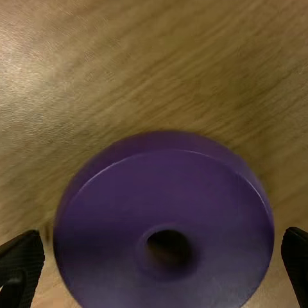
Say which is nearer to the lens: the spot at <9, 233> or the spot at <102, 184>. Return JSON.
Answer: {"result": "spot at <102, 184>"}
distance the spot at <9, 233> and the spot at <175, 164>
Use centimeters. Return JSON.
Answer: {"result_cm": 7.3}
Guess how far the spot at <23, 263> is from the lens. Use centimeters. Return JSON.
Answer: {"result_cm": 7.1}
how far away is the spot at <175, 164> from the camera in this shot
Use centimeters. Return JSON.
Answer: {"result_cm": 7.5}
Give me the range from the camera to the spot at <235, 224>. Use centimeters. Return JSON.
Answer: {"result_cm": 8.1}
